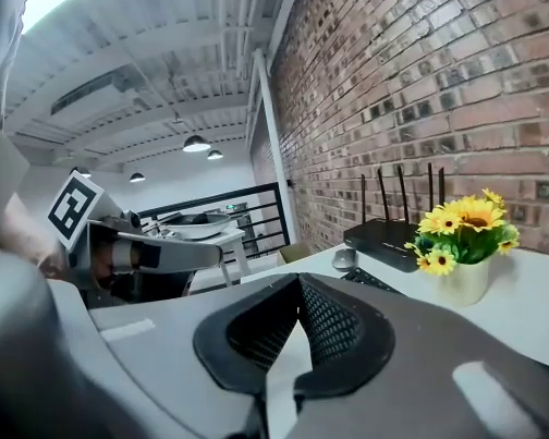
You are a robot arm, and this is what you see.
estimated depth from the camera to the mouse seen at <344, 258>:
0.4 m
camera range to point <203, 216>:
1.1 m
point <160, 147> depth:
4.1 m
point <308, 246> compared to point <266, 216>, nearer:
point <308, 246>
